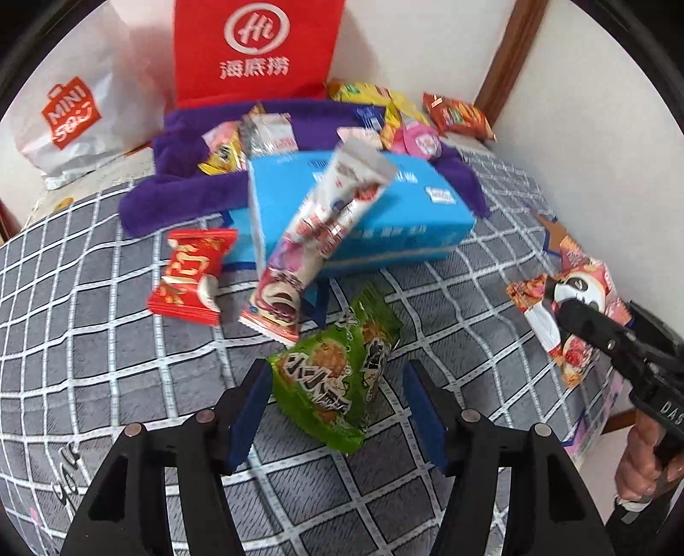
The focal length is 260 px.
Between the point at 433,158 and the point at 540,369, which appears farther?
the point at 433,158

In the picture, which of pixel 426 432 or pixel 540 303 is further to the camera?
pixel 540 303

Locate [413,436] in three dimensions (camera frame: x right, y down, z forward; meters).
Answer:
(0.045, 0.082, 0.135)

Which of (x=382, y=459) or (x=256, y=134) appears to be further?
(x=256, y=134)

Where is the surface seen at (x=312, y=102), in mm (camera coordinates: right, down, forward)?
(-37, -285, 306)

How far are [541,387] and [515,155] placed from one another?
0.61 metres

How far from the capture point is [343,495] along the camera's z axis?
0.375 feet

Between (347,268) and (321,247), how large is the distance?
0.183 ft

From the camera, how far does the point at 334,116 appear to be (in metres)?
0.32

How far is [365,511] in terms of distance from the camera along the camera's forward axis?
0.11m

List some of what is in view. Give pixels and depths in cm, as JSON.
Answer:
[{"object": "green foil snack packet", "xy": [337, 377], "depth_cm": 11.9}]

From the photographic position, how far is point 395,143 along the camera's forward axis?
0.800 feet

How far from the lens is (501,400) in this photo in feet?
0.52

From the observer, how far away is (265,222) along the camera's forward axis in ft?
0.44

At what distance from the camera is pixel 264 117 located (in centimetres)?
19.4

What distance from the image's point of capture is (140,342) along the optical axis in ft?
0.45

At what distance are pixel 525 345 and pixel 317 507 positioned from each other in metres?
0.20

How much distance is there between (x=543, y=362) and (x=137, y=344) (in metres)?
0.33
